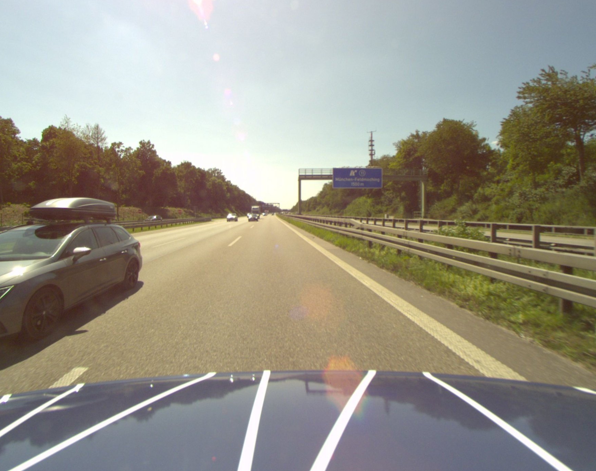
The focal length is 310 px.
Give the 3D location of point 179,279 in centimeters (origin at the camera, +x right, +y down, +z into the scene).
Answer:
(-312, 113, 791)

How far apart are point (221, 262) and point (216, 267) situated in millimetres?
1035

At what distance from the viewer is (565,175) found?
34.0 metres

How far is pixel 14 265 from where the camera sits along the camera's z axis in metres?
4.23

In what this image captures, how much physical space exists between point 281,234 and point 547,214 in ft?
86.4

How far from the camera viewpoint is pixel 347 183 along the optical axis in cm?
5072

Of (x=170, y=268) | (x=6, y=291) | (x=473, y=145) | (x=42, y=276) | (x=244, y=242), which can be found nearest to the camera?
(x=6, y=291)

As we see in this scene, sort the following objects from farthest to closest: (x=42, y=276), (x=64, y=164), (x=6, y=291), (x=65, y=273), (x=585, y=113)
(x=64, y=164), (x=585, y=113), (x=65, y=273), (x=42, y=276), (x=6, y=291)

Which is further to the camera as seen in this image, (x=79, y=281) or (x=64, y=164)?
(x=64, y=164)

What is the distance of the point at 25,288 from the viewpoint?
11.6ft

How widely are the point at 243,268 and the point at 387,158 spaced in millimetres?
72123

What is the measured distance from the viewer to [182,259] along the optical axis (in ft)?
37.2

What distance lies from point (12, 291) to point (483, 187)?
5179 cm

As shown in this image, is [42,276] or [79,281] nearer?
[42,276]

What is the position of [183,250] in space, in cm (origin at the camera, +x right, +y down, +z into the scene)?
(-533, 69, 1389)

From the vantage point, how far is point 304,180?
5083cm

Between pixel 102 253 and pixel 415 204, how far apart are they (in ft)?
205

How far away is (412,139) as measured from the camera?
207 feet

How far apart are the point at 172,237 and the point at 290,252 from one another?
13.0m

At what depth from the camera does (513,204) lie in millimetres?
38258

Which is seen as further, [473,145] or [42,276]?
[473,145]

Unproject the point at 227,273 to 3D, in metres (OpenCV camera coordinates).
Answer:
(-2.03, 1.05, 8.66)

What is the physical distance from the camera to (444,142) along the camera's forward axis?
166ft
